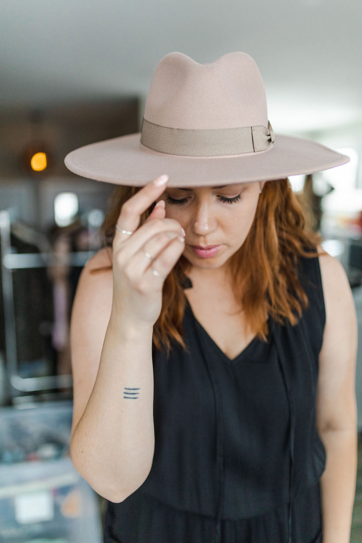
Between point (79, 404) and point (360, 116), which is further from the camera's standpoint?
point (360, 116)

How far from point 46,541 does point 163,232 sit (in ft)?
5.00

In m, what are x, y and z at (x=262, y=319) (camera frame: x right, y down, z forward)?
(0.16, 0.09, 0.79)

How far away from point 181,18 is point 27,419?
1.80 m

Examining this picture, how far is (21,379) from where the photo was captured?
2539 millimetres

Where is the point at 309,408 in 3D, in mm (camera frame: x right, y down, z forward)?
(234, 250, 746)

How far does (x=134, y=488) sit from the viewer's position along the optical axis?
605 millimetres

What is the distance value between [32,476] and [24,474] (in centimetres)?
4

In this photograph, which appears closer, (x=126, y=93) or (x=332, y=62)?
(x=332, y=62)

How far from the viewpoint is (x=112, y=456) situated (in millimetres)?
544

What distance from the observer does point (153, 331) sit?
736 millimetres

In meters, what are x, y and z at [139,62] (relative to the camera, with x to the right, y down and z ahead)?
(-0.14, -0.69, 1.34)

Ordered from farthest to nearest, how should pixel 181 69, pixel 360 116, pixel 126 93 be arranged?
pixel 126 93
pixel 360 116
pixel 181 69

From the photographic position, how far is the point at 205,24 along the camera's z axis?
1.04 m

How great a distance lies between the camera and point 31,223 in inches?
116

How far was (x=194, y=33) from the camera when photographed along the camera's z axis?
107cm

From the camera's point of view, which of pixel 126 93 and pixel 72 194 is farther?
pixel 72 194

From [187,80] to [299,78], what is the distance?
0.86m

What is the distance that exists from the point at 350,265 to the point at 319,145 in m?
2.37

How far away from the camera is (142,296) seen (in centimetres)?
45

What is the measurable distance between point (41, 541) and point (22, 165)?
107 inches

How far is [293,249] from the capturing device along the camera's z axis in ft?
2.80

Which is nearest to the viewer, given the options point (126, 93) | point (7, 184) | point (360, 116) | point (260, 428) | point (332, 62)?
point (260, 428)
